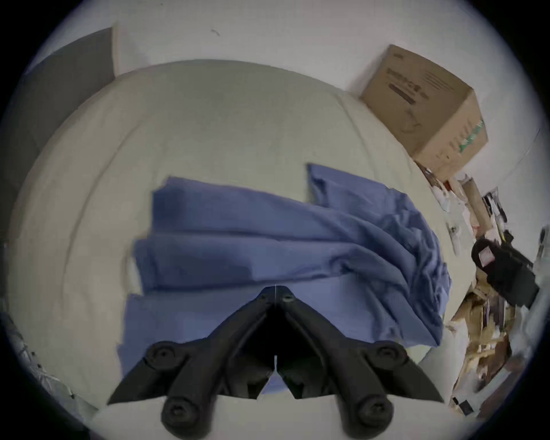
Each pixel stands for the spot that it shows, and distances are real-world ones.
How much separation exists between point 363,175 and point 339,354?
0.292 metres

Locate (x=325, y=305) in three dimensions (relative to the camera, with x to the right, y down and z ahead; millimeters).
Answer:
(49, 84, 142)

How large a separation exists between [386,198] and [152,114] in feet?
1.461

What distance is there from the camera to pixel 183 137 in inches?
7.46

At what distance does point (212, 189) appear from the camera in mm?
161

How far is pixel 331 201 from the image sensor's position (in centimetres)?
20.0

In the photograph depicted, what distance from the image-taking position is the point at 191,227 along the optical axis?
0.456ft

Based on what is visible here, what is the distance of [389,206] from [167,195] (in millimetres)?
318

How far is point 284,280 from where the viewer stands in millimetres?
151

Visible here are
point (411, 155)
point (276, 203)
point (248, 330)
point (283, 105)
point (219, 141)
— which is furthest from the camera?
point (411, 155)

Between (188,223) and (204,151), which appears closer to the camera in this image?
(188,223)

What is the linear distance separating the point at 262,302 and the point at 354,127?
1.610 feet

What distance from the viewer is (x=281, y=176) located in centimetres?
20.3

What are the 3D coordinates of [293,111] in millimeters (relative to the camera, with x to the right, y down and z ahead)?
(39, -239, 306)

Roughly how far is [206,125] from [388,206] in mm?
323

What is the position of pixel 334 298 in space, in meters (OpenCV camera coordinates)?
(0.059, 0.078, 0.145)

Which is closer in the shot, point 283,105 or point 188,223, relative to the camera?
point 188,223

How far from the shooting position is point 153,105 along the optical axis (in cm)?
21.0

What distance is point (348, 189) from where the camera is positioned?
0.713ft

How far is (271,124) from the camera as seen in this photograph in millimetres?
255

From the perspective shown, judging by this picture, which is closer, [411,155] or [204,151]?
[204,151]

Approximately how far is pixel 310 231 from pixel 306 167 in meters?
0.104

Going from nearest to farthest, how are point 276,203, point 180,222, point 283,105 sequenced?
point 180,222, point 276,203, point 283,105
